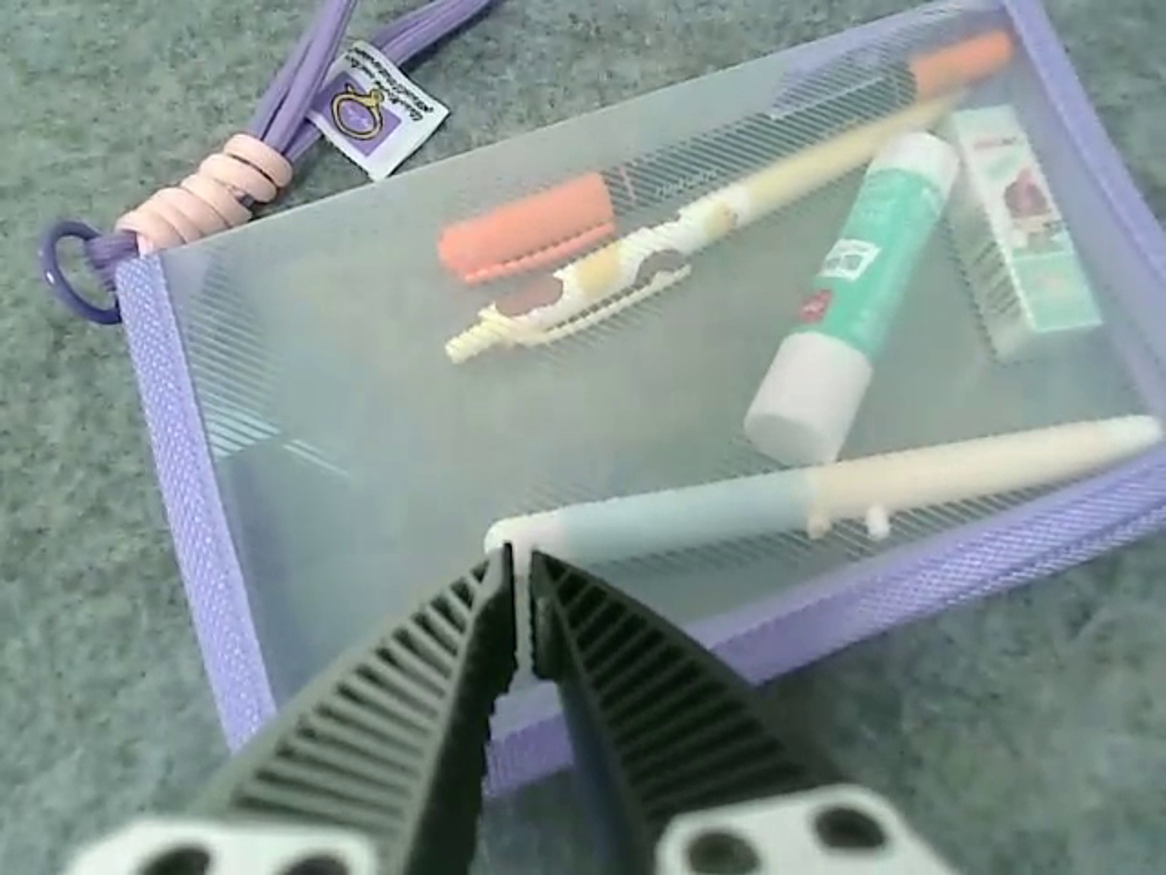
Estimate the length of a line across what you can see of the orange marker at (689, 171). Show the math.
True size ≈ 14.8 cm
Edges: (447, 265), (1011, 47)
Size in the image = sqrt((1011 - 447)^2 + (265 - 47)^2) = 605 px
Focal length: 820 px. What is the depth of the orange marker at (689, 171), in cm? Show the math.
Distance = focal length * true size / size in the image = 820 * 14.8 / 605 = 20.1 cm
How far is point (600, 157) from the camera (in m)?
0.204
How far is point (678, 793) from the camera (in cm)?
8.1
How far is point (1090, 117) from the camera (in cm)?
19.1
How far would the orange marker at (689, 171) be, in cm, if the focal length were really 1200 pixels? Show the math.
Distance = focal length * true size / size in the image = 1200 * 14.8 / 605 = 29.4 cm
